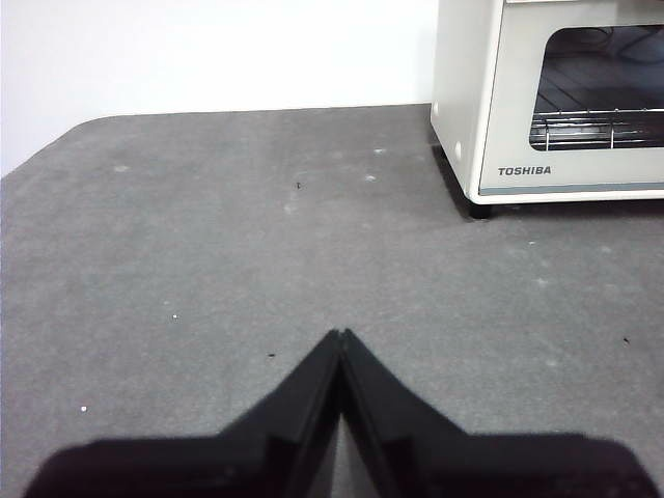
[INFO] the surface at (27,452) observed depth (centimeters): 24
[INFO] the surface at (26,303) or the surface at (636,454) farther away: surface at (26,303)
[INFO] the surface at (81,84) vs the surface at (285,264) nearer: surface at (285,264)
